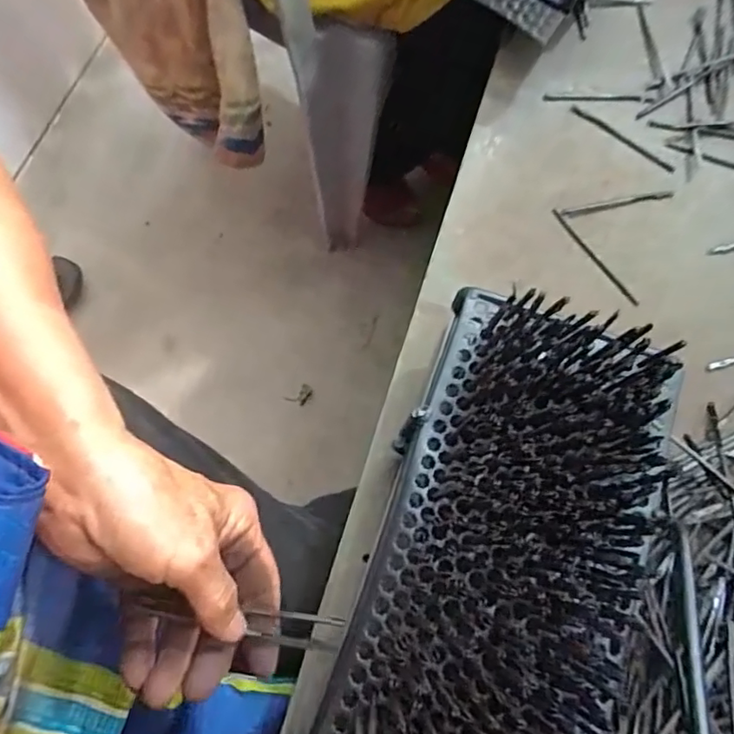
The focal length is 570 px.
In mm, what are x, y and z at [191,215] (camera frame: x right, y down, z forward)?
(-362, -312, 1183)

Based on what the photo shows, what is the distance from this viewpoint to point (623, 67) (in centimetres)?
51.6

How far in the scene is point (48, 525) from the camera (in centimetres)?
25.1

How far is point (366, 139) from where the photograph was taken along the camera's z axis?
0.829 meters

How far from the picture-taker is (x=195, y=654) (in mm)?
277

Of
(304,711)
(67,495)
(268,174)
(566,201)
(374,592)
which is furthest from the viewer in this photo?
(268,174)

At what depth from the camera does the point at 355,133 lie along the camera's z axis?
82.0cm

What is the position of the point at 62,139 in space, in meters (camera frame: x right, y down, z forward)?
(-0.607, -0.453, 1.143)

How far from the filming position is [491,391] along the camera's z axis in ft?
1.151

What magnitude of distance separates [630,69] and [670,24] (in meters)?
0.066

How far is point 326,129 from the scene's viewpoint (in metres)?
0.839

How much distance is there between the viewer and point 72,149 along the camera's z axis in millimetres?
1155

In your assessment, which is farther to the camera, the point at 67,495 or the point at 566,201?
the point at 566,201

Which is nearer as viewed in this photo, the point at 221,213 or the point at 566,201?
the point at 566,201

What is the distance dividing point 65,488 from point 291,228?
0.920 m

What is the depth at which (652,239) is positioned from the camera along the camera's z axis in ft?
1.584

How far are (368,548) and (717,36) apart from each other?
0.553 metres

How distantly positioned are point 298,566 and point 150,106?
3.292 ft

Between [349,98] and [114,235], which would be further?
[114,235]

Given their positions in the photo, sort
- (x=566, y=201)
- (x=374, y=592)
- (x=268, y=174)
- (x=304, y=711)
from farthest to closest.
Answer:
(x=268, y=174), (x=566, y=201), (x=304, y=711), (x=374, y=592)

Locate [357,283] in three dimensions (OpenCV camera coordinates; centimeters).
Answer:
(-1.9, -15.9, 109.1)

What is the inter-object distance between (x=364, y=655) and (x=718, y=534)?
0.273 m

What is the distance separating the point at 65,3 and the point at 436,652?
3.844 ft
